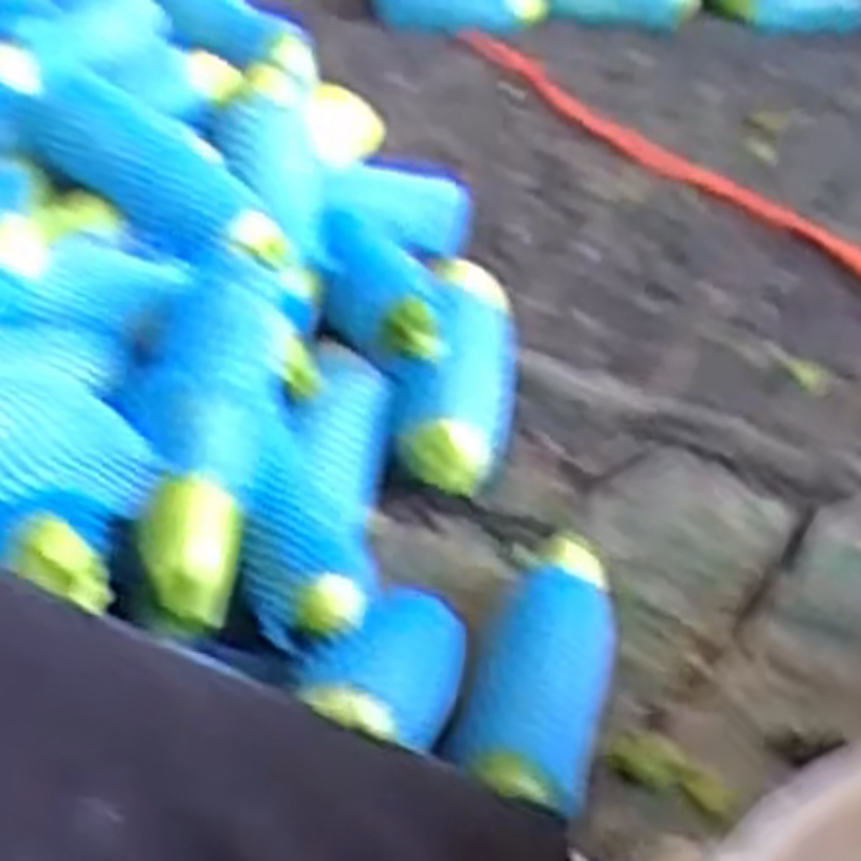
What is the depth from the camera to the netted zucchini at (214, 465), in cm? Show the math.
Edges: (250, 257), (159, 614)
True size parallel to the image plane ≈ 20.4 cm
Size in the image = sqrt((250 - 159)^2 + (614 - 257)^2) = 368 px
Focal length ≈ 1460 px
Depth = focal length * true size / size in the image = 1460 * 20.4 / 368 = 80.9 cm
